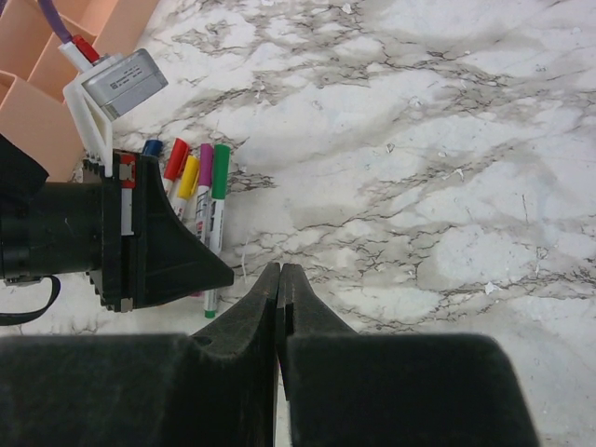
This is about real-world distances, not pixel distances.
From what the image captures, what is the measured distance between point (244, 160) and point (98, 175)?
0.481 ft

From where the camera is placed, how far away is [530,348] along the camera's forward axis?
246 millimetres

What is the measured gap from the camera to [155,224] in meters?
0.242

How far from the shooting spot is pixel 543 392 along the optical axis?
0.784ft

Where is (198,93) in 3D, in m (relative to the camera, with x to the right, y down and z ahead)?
(-0.103, -0.134, 0.372)

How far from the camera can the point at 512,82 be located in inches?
11.40

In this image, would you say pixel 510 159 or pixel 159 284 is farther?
pixel 510 159

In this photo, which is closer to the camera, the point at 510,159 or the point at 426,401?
the point at 426,401

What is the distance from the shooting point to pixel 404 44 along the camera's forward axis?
1.058 feet

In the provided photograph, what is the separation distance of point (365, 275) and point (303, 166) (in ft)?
0.356

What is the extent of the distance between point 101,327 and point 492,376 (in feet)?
1.242

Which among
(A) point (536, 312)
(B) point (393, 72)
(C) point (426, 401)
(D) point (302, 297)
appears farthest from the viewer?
(B) point (393, 72)

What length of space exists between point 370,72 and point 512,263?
0.647 feet

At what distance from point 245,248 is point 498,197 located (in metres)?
0.206

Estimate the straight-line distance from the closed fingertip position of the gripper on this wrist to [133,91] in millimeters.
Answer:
139

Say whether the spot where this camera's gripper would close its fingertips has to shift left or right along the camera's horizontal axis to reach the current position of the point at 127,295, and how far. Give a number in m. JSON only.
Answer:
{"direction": "left", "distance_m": 0.101}

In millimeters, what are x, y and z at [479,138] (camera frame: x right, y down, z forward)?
(141, -68, 287)

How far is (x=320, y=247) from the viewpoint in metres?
0.302

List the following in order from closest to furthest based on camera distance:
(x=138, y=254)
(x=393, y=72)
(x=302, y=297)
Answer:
1. (x=302, y=297)
2. (x=138, y=254)
3. (x=393, y=72)

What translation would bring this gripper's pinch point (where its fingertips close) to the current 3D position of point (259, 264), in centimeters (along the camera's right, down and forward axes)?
(-2.8, 1.5, 16.4)

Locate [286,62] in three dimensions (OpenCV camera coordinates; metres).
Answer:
(-0.013, -0.156, 0.352)

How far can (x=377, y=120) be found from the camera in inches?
12.32

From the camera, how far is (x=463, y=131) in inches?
11.47

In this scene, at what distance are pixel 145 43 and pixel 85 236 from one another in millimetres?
294

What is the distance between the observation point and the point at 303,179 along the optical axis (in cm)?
31.9

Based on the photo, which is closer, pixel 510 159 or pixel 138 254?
pixel 138 254

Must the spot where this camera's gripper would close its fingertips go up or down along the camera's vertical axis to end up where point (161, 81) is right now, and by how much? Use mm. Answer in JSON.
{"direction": "up", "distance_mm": 102}
